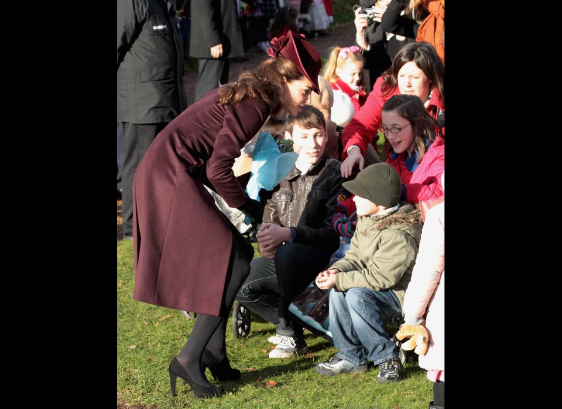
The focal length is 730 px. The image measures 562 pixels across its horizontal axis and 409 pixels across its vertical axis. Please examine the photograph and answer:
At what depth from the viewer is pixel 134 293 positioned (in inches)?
141

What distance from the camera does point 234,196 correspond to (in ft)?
12.1

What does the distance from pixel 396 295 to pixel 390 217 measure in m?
0.43

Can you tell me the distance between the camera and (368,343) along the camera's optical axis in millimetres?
3947

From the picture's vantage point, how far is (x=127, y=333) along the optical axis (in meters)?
4.90

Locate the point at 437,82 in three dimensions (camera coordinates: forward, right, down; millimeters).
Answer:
(4715, 1009, -787)

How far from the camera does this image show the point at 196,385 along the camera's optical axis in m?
3.70

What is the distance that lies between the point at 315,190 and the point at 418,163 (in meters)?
0.65

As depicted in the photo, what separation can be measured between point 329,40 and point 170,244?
14.2 metres

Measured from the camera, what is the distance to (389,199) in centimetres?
387

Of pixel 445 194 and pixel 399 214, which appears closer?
pixel 445 194

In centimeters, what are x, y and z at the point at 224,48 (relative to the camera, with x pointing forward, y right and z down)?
(814, -63, -174)

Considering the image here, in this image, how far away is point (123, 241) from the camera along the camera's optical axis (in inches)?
271

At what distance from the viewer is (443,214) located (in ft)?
9.94

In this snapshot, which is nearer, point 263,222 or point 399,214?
point 399,214

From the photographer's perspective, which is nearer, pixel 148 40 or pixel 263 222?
pixel 263 222

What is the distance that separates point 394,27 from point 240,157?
2134 mm

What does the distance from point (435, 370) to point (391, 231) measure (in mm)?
940

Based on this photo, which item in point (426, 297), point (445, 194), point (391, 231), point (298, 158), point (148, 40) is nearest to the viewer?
point (445, 194)

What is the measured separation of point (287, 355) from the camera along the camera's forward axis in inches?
172

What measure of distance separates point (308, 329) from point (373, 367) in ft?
1.62

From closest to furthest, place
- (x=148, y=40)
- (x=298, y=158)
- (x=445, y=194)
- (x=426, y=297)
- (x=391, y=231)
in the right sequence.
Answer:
(x=445, y=194), (x=426, y=297), (x=391, y=231), (x=298, y=158), (x=148, y=40)

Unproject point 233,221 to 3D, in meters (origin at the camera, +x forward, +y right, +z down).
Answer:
(4.36, -0.28, 0.10)
